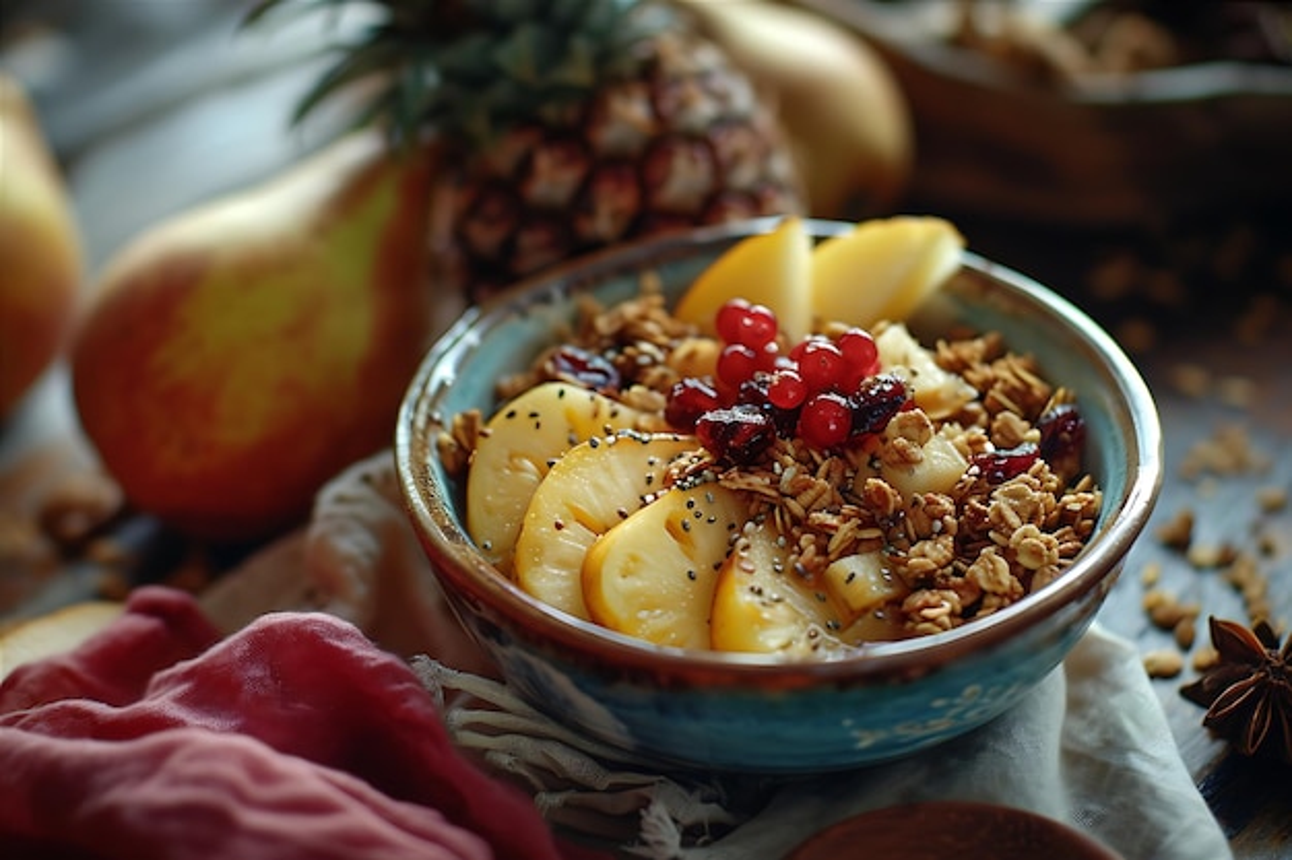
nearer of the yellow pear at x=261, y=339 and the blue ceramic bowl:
blue ceramic bowl
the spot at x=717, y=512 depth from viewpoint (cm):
42.2
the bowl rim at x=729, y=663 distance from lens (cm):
38.3
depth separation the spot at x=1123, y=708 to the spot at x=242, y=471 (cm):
11.3
